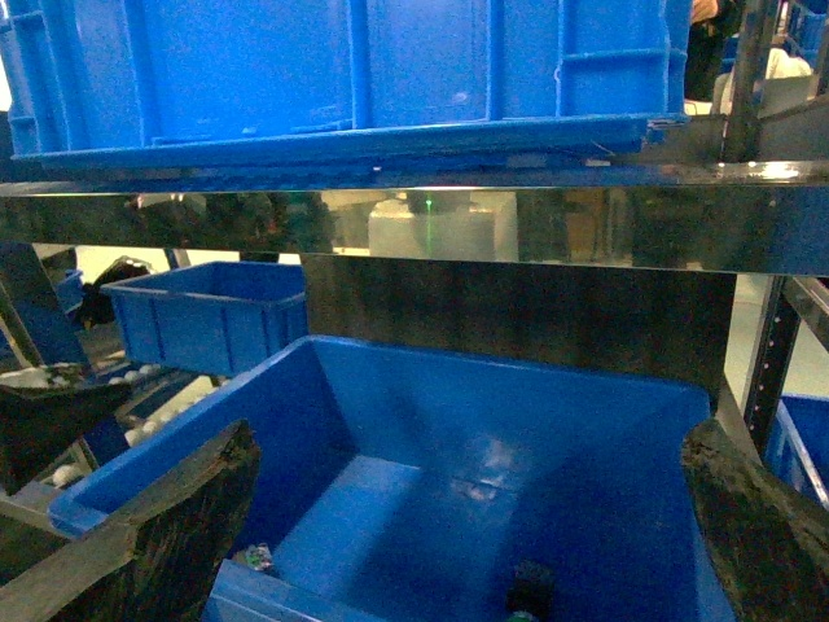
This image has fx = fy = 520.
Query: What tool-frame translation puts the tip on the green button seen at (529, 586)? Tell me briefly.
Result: It needs 82 mm right, 363 mm down and 199 mm forward.
